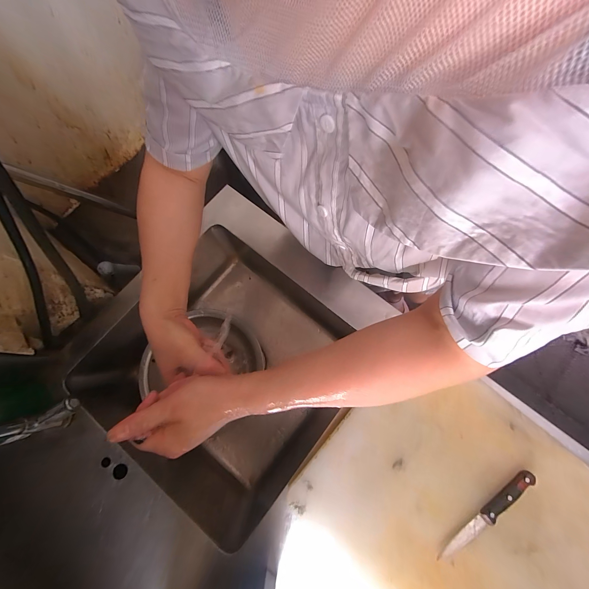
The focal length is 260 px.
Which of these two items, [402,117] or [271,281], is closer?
[402,117]

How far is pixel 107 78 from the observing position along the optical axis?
0.516 m

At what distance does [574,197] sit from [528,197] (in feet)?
0.042

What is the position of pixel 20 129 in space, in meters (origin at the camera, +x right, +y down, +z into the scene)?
(-0.483, -0.291, 0.456)

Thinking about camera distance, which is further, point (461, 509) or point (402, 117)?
point (461, 509)

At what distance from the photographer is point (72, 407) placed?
15.63 inches

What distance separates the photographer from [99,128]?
556 millimetres

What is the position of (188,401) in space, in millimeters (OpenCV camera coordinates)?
(-97, 98, 237)

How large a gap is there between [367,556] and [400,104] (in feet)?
1.751

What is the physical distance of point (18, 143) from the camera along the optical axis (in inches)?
18.29

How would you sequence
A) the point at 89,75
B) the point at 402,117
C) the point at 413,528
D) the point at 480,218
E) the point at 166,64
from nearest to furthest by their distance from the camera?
the point at 480,218 < the point at 402,117 < the point at 166,64 < the point at 413,528 < the point at 89,75

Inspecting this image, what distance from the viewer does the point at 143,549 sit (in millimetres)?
394

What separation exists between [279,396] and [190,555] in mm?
361

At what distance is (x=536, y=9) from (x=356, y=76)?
0.076m

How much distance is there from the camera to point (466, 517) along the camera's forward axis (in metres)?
0.374

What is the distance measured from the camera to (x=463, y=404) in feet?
1.389

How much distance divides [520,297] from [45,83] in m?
0.738

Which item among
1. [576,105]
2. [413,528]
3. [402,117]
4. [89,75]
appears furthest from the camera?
[89,75]

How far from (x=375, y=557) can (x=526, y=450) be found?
0.915 ft

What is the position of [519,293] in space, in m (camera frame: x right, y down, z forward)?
(0.132, 0.000, 0.152)

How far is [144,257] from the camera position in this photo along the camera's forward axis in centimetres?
31.7

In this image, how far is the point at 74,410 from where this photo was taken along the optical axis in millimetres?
402

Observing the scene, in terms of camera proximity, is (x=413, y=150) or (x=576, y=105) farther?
(x=413, y=150)
